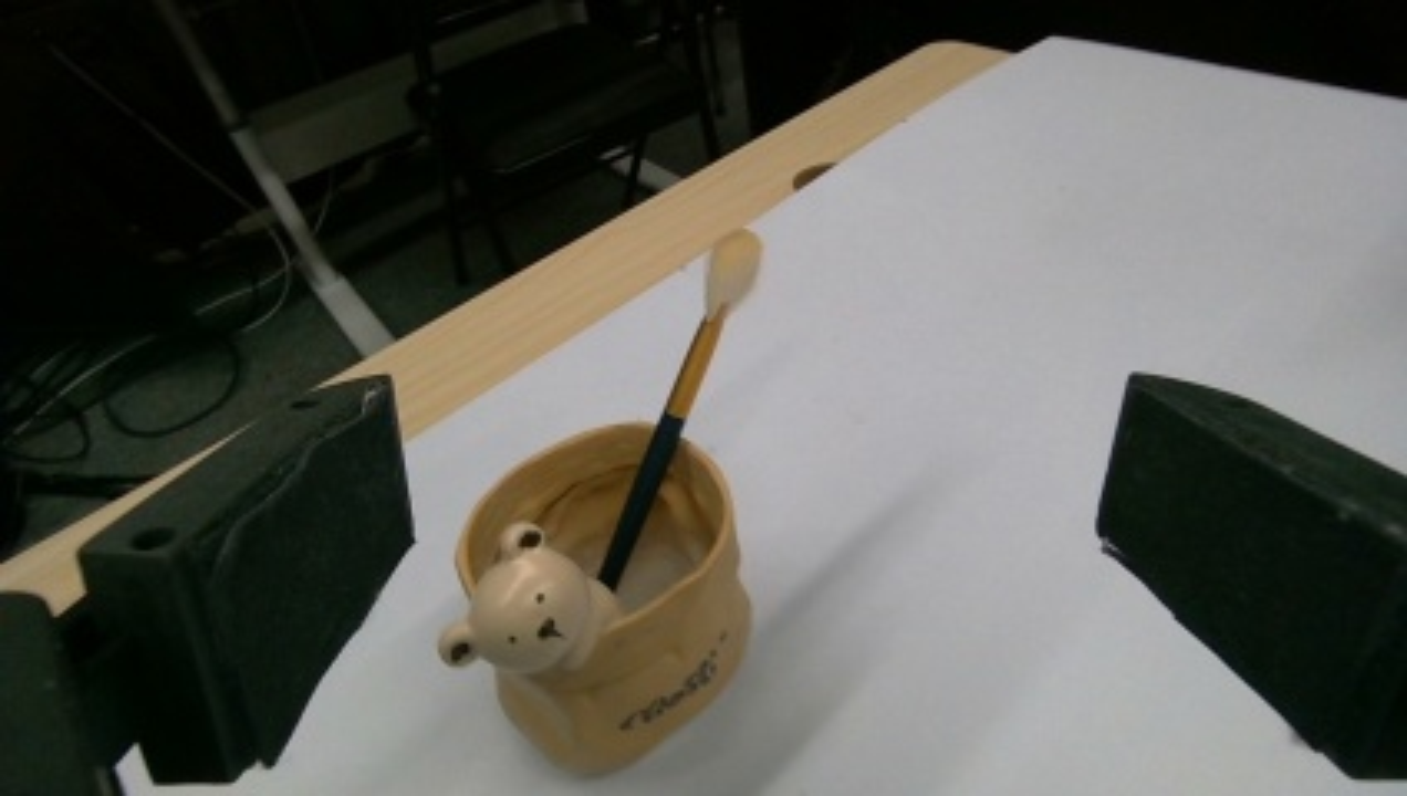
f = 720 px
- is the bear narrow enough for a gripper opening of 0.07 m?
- yep
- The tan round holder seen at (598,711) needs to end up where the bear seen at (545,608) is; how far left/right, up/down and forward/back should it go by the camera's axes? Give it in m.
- left 0.007 m, up 0.038 m and back 0.035 m
